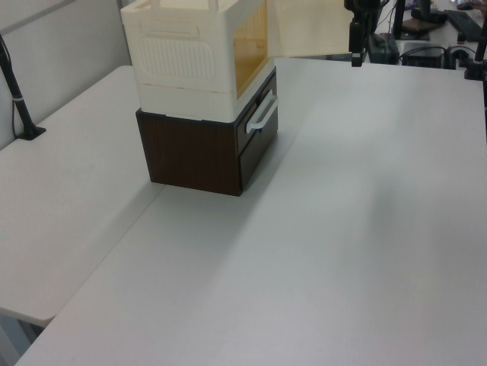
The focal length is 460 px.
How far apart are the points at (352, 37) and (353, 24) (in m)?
0.026
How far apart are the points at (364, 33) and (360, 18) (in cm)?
3.3
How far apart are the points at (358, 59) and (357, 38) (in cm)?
5.8
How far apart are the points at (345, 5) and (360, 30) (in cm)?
6.9
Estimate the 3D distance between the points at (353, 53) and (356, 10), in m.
0.089
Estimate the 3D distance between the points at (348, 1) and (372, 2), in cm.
4.8
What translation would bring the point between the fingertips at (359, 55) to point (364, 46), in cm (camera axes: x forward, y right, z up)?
2.7, 1.7, 2.9
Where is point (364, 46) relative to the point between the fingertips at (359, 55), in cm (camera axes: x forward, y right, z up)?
2.6, 1.9, 2.9
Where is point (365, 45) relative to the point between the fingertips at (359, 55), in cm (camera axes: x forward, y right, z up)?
2.4, 2.0, 3.0
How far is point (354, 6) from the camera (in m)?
0.957
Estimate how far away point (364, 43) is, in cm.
108.2
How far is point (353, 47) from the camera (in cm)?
97.9
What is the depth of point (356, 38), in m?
0.964
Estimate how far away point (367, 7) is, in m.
0.953
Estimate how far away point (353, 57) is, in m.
1.010
